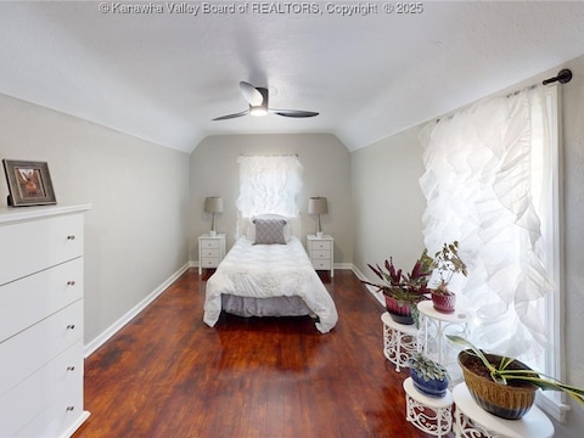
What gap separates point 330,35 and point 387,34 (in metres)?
0.32

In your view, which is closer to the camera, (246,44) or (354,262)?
(246,44)

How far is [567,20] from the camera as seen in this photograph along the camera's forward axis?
131 cm

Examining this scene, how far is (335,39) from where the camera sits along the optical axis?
1728mm

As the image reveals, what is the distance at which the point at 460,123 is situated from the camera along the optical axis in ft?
6.95

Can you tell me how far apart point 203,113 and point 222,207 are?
6.18 feet

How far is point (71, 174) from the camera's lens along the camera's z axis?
2.04m

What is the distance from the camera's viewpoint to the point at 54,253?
1.34m

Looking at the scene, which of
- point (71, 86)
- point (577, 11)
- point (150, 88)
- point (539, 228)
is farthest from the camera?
point (150, 88)

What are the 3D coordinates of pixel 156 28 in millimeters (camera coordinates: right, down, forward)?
(-751, -1040, 1474)

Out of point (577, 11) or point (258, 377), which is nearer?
point (577, 11)

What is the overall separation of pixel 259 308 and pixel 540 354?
84.9 inches

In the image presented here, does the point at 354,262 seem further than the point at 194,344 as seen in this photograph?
Yes

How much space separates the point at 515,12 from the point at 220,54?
1.52 metres

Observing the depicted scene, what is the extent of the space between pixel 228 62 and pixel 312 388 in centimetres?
237

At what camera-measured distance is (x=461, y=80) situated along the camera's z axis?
200cm

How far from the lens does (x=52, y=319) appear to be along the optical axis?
133 cm

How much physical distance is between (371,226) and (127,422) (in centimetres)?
347

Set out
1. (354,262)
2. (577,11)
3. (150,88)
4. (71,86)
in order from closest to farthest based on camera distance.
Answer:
1. (577,11)
2. (71,86)
3. (150,88)
4. (354,262)

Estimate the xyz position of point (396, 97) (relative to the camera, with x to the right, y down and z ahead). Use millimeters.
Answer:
(899, -1082, 2670)

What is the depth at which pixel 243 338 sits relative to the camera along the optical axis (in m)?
2.68

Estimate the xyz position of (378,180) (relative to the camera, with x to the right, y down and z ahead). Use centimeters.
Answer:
(108, -50, 385)

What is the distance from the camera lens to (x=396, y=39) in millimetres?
1745
